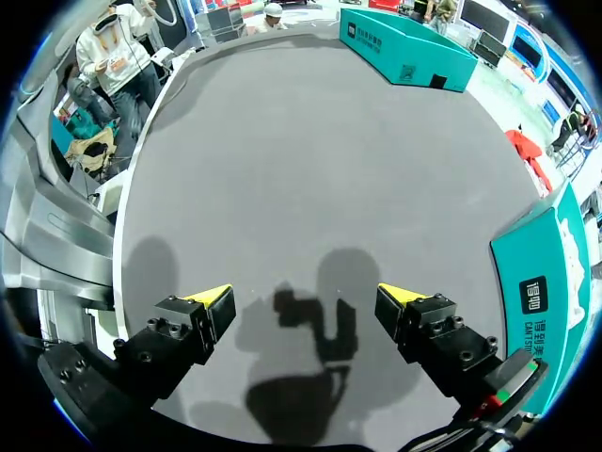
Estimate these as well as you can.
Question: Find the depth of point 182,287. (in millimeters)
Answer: 218 millimetres

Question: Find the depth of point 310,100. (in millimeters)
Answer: 340 millimetres

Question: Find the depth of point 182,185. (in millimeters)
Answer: 279 millimetres

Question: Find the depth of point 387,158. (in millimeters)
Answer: 279 millimetres

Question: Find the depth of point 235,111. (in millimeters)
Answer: 341 millimetres

